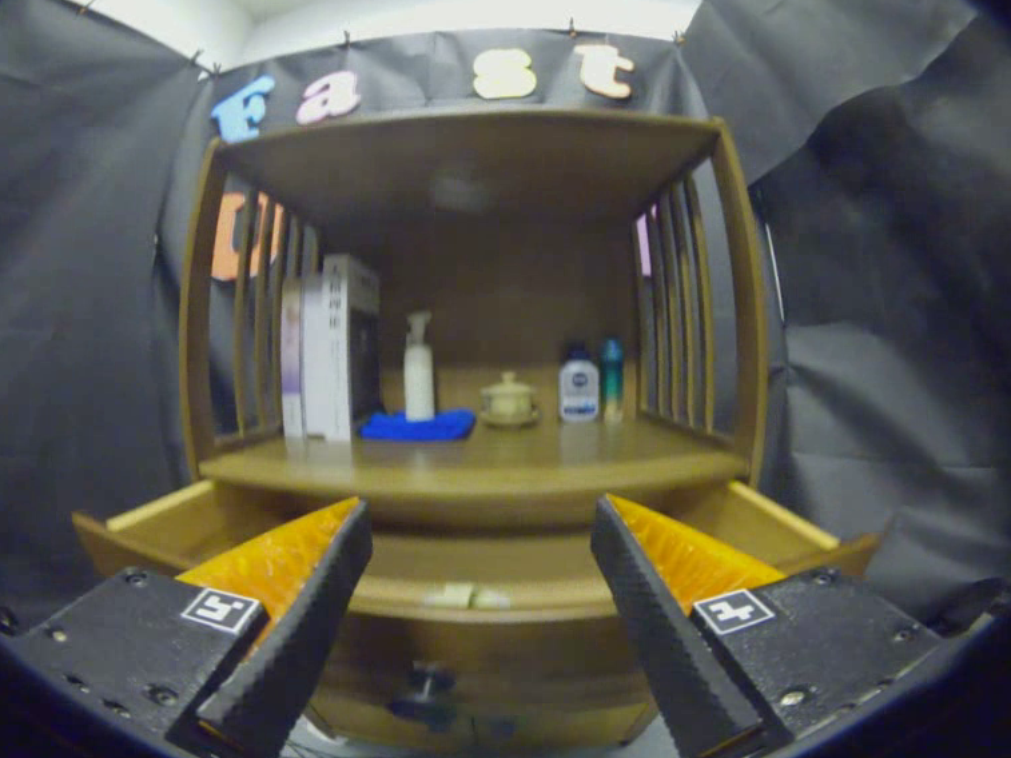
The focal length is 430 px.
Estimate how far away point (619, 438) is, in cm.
51.8
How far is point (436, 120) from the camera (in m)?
0.377
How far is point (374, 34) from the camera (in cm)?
97.5
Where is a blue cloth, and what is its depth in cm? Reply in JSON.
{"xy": [452, 425], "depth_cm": 54.5}
